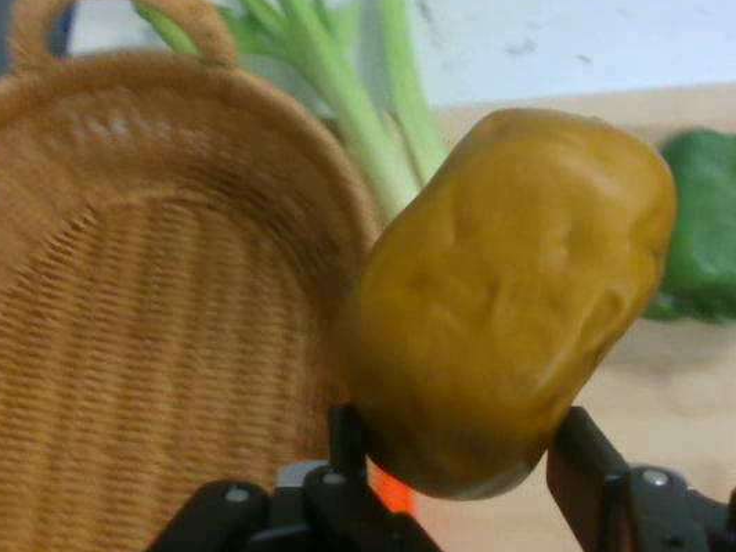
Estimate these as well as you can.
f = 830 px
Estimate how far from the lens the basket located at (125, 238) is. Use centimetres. I'd say 45.2 cm.
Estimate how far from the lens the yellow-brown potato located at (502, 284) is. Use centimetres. I'd say 14.4 cm.
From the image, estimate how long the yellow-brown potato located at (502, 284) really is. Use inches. It's 3.1 in long.
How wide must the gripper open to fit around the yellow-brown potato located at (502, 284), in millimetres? roughly 46 mm
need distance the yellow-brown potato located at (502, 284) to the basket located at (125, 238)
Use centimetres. Approximately 33.7 cm.
